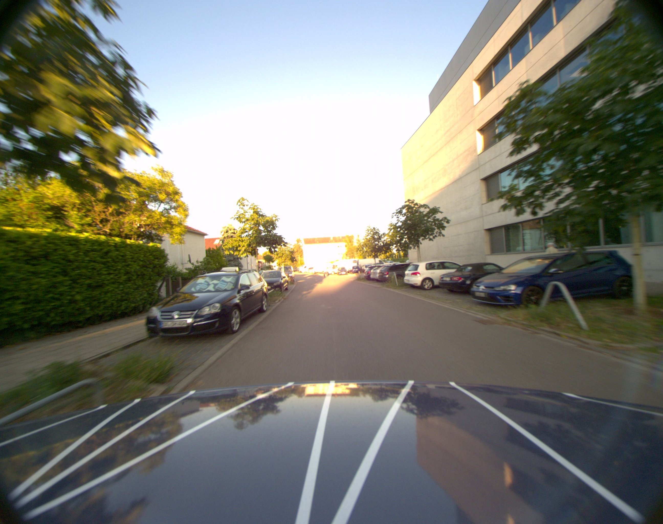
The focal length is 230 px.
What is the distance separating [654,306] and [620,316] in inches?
58.7

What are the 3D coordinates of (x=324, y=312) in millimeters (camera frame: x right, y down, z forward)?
(-291, 1742, 8481)

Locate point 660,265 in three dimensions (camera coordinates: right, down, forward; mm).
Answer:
(11292, 36, 8019)

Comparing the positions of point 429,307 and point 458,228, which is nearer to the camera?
point 429,307

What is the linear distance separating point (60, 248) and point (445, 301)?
11831mm

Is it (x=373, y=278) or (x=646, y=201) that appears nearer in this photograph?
(x=646, y=201)

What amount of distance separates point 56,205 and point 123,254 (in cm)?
609

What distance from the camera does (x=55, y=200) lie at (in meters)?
2.40

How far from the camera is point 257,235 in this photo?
10461 mm

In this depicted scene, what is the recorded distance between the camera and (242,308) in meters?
5.92

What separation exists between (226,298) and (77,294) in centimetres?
404

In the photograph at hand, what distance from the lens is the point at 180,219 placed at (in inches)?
448

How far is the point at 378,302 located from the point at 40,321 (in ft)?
32.1

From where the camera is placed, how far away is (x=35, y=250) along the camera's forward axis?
509cm

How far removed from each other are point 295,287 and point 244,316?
13.3 m

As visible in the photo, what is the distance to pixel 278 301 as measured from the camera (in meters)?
10.8

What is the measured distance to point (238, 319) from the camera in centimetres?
564

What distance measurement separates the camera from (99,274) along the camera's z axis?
6542 mm

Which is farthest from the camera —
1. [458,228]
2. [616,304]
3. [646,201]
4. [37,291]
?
[458,228]

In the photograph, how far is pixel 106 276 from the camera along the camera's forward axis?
6748 mm

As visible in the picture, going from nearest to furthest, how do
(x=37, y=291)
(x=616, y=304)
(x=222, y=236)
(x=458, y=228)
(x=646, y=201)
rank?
(x=646, y=201)
(x=37, y=291)
(x=616, y=304)
(x=458, y=228)
(x=222, y=236)

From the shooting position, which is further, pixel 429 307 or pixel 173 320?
pixel 429 307

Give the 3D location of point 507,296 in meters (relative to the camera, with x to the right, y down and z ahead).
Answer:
(4.80, 0.88, 6.41)
